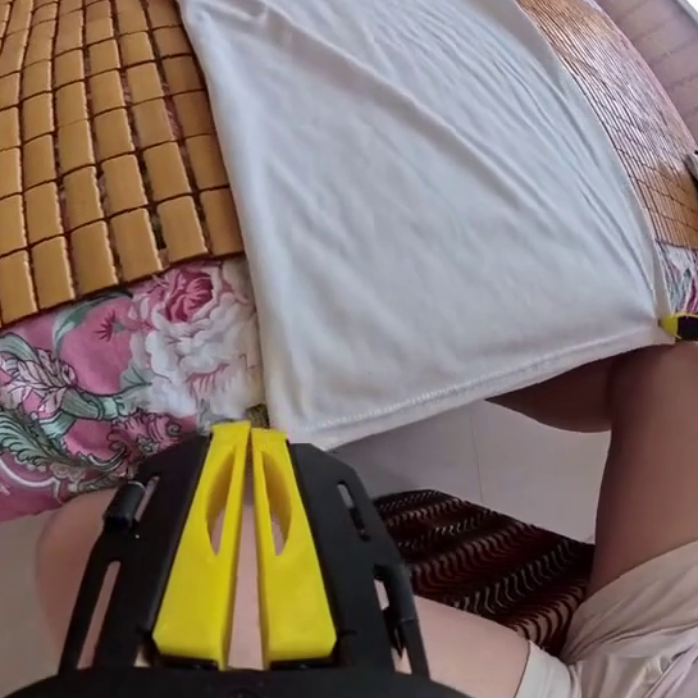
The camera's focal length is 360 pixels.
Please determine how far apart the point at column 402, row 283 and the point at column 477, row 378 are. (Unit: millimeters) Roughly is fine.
approx 99 mm
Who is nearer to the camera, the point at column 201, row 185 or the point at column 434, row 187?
I'd say the point at column 201, row 185.
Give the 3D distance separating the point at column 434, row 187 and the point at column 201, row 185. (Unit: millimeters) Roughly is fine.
Around 161 mm.
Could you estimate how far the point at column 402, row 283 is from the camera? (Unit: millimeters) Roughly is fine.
That's 237 mm.
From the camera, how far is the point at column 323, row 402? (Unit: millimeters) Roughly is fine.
The point at column 323, row 402 sits about 218 mm away.
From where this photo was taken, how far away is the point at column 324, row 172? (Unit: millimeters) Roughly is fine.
Around 225 mm.
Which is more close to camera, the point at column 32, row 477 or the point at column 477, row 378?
That would be the point at column 32, row 477.
